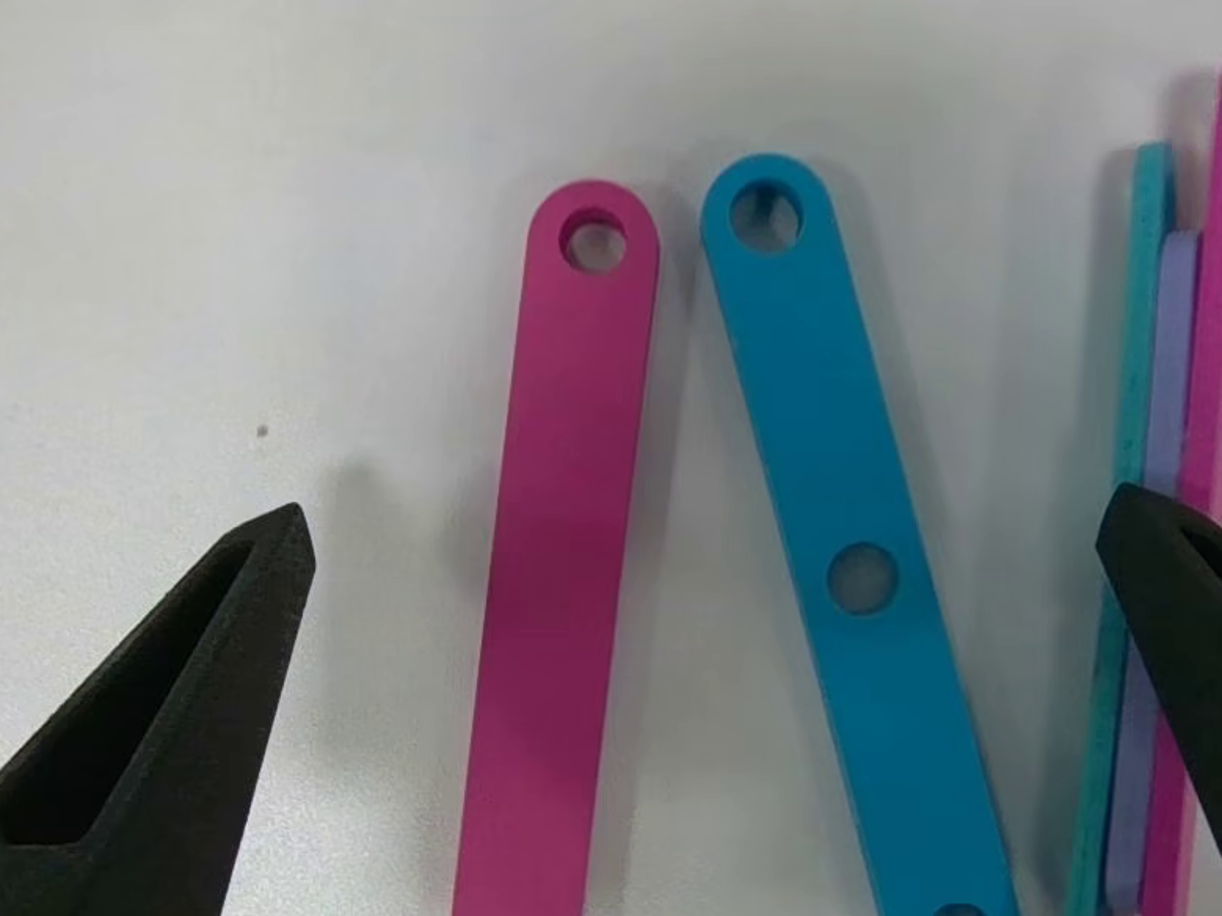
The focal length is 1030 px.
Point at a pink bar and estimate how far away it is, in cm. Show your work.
Pixel: (589, 311)
Endpoints: (482, 641), (611, 656)
Apparent span = sqrt((611 - 482)^2 + (656 - 641)^2) = 130 px
Actual span: about 1.8 cm
Distance = focal length * actual span / apparent span = 1030 * 1.8 / 130 = 14.3 cm
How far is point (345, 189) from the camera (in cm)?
14.5
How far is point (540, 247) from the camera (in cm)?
13.7
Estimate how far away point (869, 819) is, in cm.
13.8
